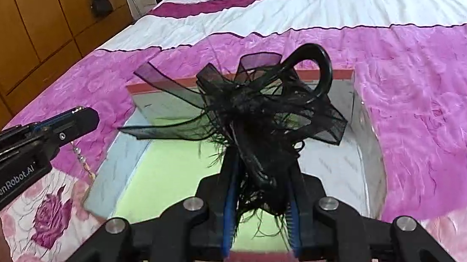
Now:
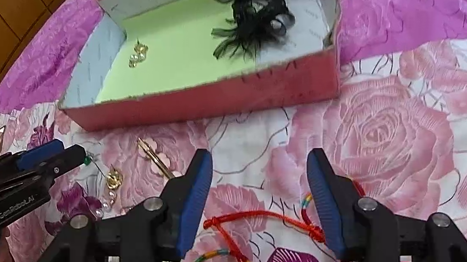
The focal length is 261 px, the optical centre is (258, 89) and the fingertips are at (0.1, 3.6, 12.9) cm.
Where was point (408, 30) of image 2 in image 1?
[439, 194]
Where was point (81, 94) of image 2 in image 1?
[105, 192]
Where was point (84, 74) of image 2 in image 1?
[109, 172]
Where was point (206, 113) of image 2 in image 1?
[239, 256]
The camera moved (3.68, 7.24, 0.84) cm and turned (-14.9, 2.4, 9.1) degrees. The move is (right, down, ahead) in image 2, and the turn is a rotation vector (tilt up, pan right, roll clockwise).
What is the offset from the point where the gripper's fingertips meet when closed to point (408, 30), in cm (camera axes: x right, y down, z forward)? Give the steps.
In image 1: (439, 194)
Lens distortion: too large to triangulate
Depth by eye ≈ 19.8 cm
Right of the camera ≈ 13.2 cm
Down from the camera ≈ -5.2 cm
Offset = (right, down, depth) − fingertips = (13.2, -5.2, 19.8) − (0.1, 3.6, 12.9) = (13.1, -8.8, 6.9) cm
Would the fingertips close on that exact spot? no
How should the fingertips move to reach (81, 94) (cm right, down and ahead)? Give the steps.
In image 1: (105, 192)
Lens distortion: too large to triangulate
Depth by eye ≈ 25.1 cm
Right of the camera ≈ -20.5 cm
Down from the camera ≈ 0.5 cm
Offset = (right, down, depth) − fingertips = (-20.5, 0.5, 25.1) − (0.1, 3.6, 12.9) = (-20.6, -3.1, 12.2) cm
Would the fingertips close on that exact spot? no
